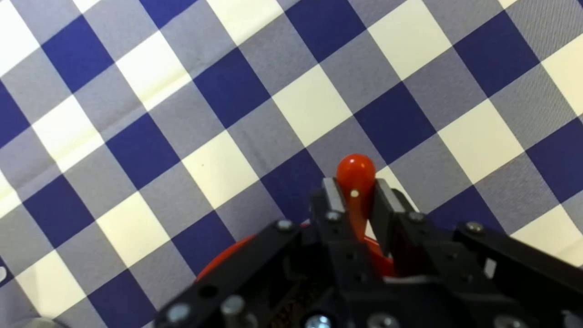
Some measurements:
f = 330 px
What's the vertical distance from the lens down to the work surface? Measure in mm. 239mm.
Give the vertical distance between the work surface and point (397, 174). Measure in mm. 0mm.
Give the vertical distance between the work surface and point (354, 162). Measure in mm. 73mm.
